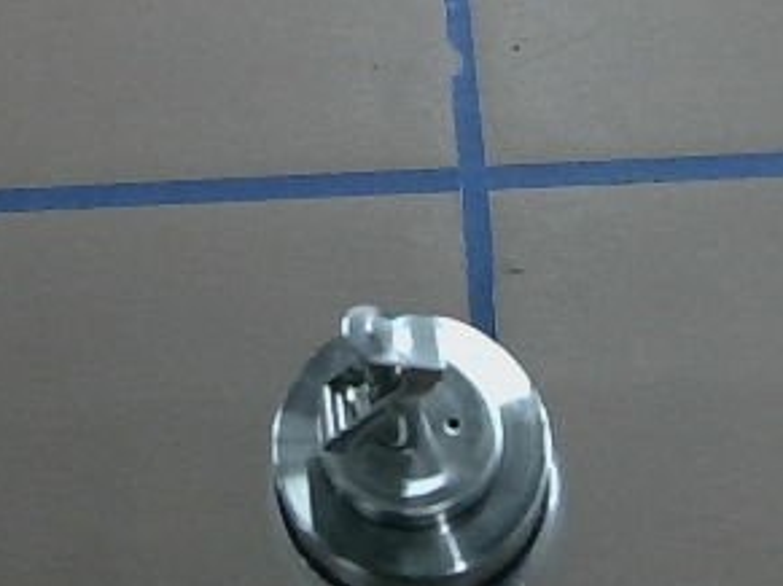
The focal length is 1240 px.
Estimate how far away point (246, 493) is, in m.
0.39
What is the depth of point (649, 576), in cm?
37.0
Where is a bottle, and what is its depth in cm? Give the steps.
Position in the image: (413, 434)
Endpoints: (291, 551), (561, 502)
Apparent size = √((561 - 291)² + (551 - 502)²) = 274 px
Physical size ≈ 5.2 cm
Depth = focal length · physical size / apparent size = 1240 · 5.2 / 274 = 23.5 cm
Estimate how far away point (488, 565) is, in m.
0.22
